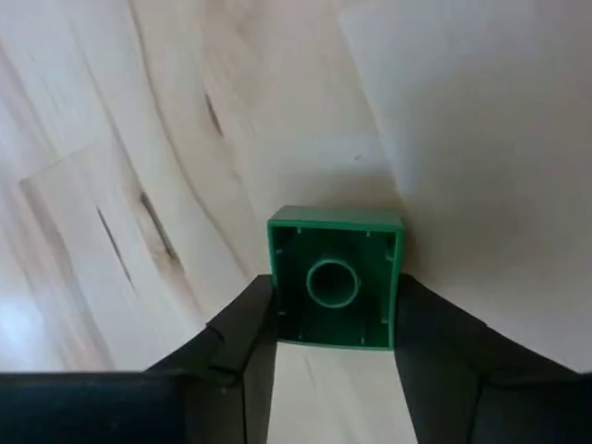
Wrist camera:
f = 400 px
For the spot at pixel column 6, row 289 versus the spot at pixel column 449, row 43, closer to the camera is the spot at pixel column 449, row 43.
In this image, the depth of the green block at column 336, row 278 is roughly 9.8 centimeters.
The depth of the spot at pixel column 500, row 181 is 10.0 centimeters.
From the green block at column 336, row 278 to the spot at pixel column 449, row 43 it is 6.3 centimeters.
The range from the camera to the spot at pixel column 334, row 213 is 9.7 centimeters.
